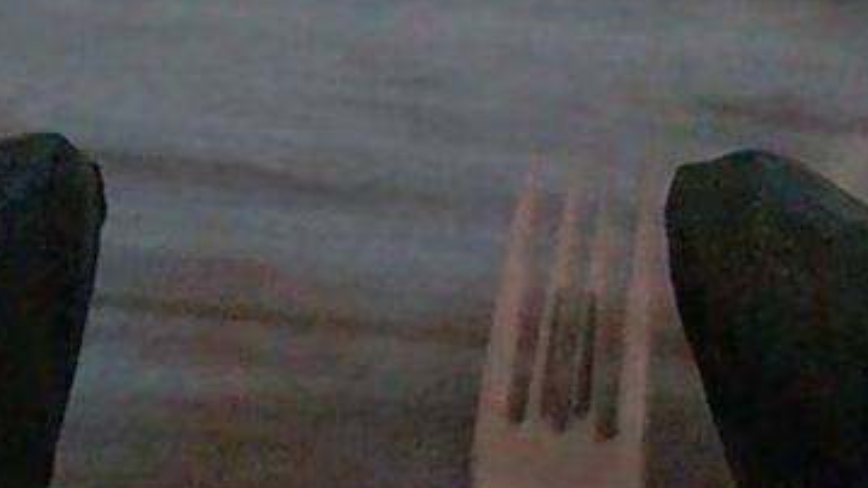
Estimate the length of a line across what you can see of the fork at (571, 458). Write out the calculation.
Physical size ≈ 2.3 cm
Endpoints: (472, 453), (646, 462)
Size in pixels = √((646 - 472)² + (462 - 453)²) = 174 px
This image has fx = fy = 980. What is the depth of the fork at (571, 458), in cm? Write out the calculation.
Depth = focal length × physical size / size in pixels = 980 × 2.3 / 174 = 13.0 cm
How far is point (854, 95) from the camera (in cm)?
21.0
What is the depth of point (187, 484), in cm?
12.7
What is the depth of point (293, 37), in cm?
22.6
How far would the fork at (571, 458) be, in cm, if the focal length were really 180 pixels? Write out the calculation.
Depth = focal length × physical size / size in pixels = 180 × 2.3 / 174 = 2.4 cm
